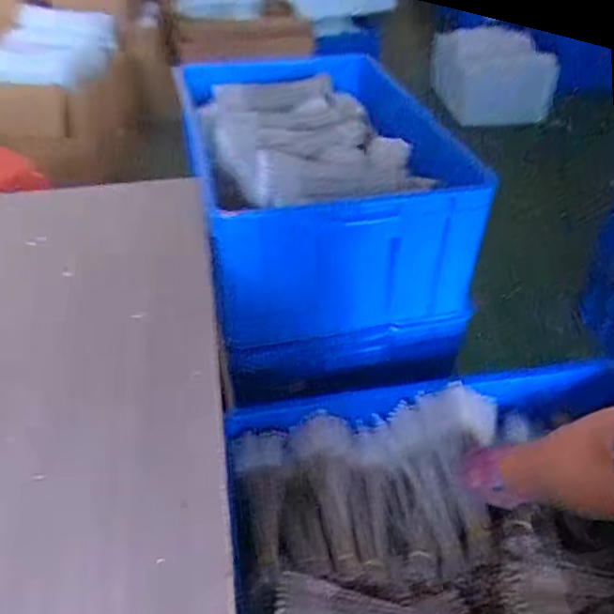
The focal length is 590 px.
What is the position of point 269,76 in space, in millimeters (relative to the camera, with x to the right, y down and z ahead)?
(-66, -411, 1052)

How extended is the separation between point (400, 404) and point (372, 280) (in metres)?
0.179

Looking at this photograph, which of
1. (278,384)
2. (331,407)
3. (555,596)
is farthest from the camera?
(278,384)

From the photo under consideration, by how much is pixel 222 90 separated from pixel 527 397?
69.7 centimetres

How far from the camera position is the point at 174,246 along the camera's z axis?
1.110 m

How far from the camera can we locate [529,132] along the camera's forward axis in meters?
2.076

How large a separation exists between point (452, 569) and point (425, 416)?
20.1 centimetres

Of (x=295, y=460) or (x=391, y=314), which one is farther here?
(x=391, y=314)

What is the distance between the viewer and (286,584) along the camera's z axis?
624 mm

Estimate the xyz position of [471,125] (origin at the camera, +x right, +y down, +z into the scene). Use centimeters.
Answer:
(55.1, -60.7, 197.2)

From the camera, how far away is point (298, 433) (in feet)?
2.682

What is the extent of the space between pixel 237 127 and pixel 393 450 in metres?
0.550

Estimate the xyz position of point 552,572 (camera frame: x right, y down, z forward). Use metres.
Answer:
(0.266, 0.287, 0.639)

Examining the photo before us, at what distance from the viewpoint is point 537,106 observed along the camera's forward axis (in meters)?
2.077

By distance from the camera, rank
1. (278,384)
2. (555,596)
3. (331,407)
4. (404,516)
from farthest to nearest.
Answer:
(278,384) > (331,407) > (404,516) > (555,596)

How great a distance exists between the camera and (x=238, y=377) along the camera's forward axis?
0.902 metres

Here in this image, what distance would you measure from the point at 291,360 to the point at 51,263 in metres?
0.461

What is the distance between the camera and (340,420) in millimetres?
832

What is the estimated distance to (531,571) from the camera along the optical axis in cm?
65.0

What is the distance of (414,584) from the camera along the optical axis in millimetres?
676

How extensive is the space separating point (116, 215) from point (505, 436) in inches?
27.77

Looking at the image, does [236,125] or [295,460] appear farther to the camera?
[236,125]
